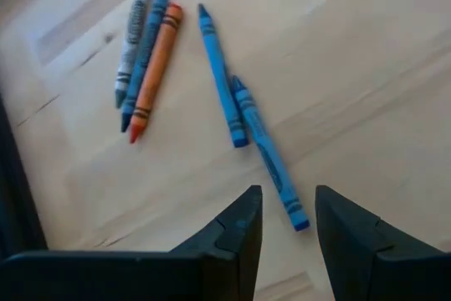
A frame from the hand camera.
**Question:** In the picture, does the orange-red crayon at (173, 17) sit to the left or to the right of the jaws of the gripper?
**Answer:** left

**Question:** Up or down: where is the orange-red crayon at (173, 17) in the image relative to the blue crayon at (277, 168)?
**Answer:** up

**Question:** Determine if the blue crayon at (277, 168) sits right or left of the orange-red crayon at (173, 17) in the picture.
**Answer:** right

